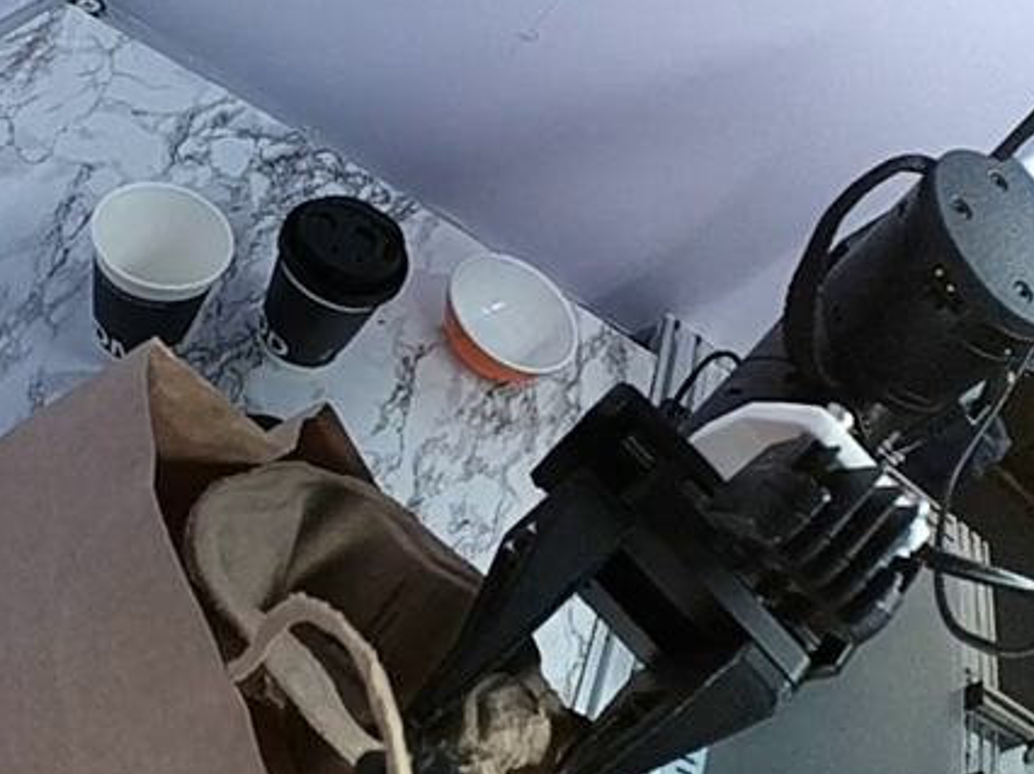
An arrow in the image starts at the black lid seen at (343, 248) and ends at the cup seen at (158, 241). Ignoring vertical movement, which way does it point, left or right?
left
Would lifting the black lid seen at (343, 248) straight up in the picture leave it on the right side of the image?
no
